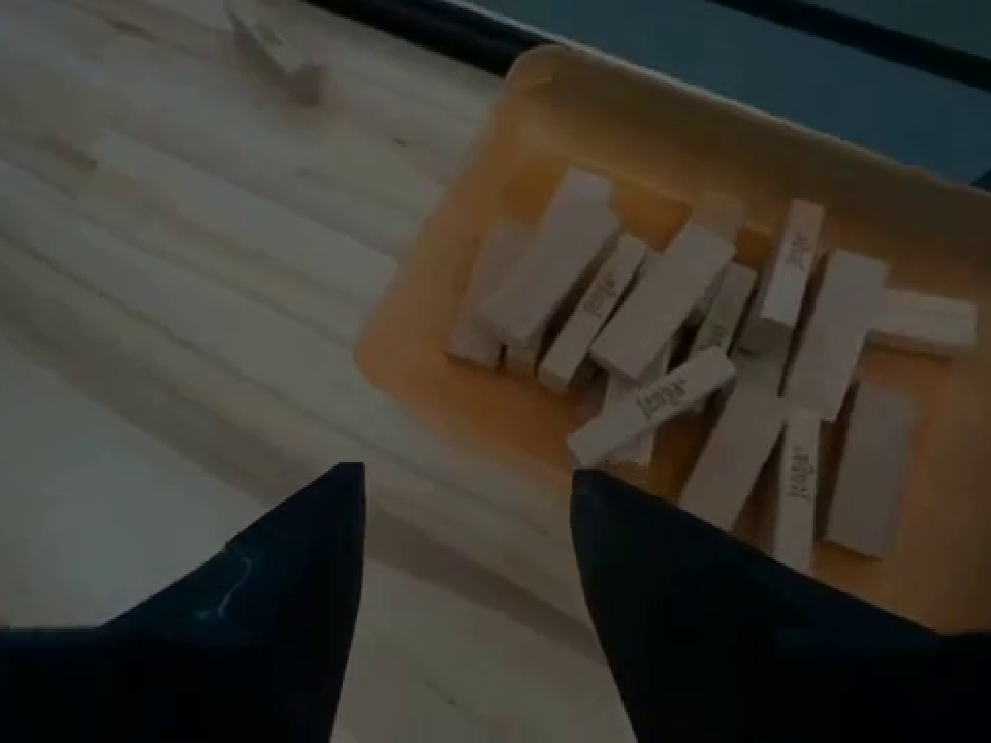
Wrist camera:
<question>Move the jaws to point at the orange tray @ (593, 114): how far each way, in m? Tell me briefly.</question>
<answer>0.080 m right and 0.060 m up, then it's aligned.</answer>
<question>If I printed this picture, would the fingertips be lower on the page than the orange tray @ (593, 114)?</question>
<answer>Yes.</answer>
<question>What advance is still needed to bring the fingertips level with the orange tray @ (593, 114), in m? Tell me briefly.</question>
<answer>0.269 m forward.</answer>
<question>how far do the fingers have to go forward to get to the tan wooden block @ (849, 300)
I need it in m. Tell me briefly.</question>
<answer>The tan wooden block @ (849, 300): 0.196 m.</answer>
